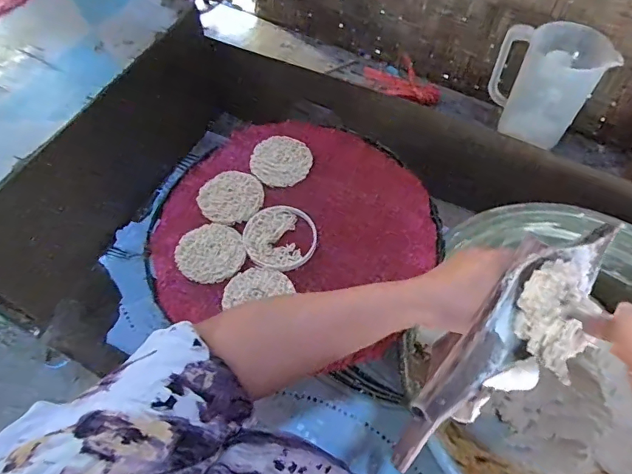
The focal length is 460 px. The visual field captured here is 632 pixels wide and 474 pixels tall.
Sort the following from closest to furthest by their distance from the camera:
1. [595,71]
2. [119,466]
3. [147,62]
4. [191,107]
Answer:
[119,466], [595,71], [147,62], [191,107]

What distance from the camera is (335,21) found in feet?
3.030

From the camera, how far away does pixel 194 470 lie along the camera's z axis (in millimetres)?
277

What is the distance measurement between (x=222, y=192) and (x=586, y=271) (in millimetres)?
413

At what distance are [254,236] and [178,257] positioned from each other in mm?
93

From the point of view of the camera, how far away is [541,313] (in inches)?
12.28

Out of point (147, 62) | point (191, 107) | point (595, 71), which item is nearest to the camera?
point (595, 71)

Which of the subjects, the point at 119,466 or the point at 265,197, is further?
the point at 265,197

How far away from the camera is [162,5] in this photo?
2.512 ft

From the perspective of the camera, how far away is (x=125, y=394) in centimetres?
30.3

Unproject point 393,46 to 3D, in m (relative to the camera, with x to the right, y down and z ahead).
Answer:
(0.146, -0.359, 0.872)

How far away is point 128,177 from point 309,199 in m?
0.402

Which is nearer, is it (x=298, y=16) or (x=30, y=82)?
(x=30, y=82)

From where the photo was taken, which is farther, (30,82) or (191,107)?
(191,107)

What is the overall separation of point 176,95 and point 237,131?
0.244 metres

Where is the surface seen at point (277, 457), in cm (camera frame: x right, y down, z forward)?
(-2.8, 16.1, 33.9)

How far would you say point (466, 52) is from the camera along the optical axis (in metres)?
0.809

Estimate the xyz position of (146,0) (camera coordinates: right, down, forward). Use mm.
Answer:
(-281, -391, 768)

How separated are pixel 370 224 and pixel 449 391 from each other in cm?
31.8

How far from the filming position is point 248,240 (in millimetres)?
562

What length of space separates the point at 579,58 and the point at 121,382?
0.760 m

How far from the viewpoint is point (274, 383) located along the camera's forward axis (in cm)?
37.4

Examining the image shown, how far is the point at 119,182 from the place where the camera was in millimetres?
821
